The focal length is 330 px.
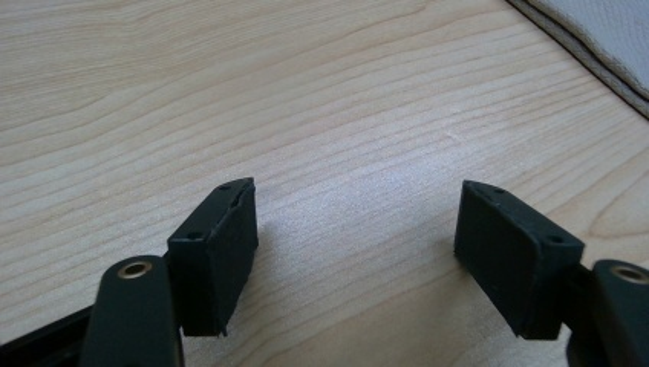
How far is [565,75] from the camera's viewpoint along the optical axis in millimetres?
146

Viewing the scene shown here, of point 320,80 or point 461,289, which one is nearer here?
point 461,289

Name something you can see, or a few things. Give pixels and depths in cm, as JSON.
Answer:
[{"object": "cloth", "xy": [605, 37], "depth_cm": 15.7}]

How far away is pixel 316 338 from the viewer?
0.09 metres

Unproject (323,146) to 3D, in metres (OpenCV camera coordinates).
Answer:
(0.000, -0.014, 0.126)

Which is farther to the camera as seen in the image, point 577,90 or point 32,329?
point 577,90

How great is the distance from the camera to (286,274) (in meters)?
0.10

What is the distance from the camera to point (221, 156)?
123mm

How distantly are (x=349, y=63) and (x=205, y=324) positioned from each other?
12.2 centimetres

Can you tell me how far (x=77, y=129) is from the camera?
0.425 ft

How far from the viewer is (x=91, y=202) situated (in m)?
0.11

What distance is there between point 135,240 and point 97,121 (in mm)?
58

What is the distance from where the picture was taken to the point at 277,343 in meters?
0.09

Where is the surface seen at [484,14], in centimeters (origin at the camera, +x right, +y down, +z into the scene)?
(8.1, -8.6, 16.8)

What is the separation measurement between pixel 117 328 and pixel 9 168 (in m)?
0.11

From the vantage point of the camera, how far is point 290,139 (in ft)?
0.42

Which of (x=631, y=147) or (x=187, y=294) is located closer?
(x=187, y=294)

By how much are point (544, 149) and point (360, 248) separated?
0.08 metres
